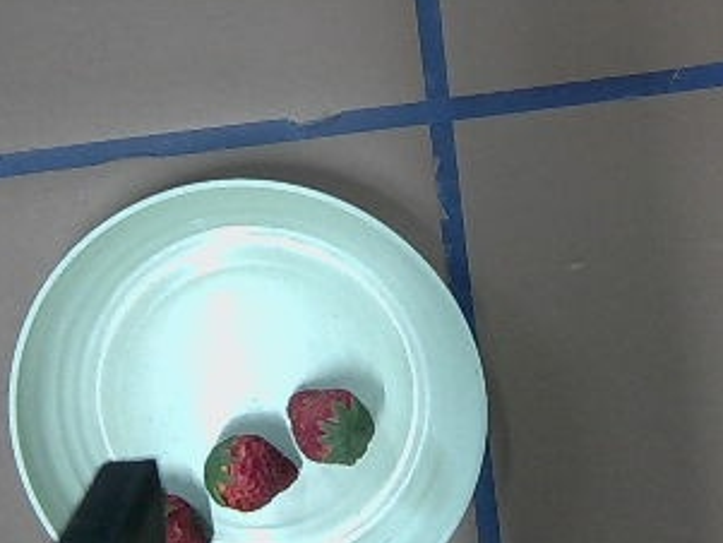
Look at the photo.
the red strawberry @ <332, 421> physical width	3 cm
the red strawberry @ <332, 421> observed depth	46 cm
